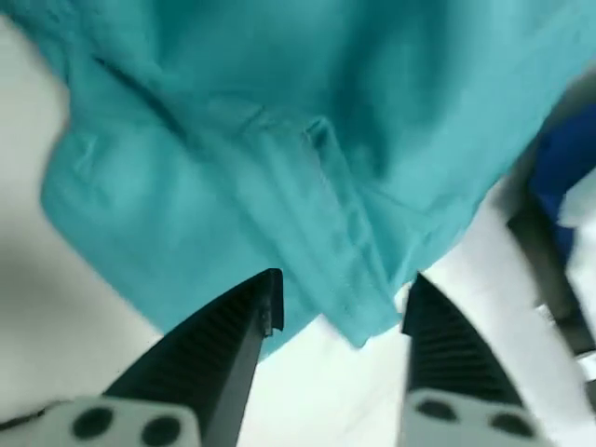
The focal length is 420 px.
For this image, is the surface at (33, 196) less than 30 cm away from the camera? Yes
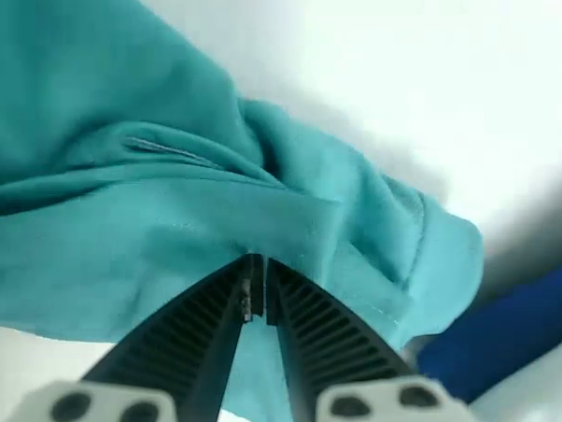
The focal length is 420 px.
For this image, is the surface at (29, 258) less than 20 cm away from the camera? Yes
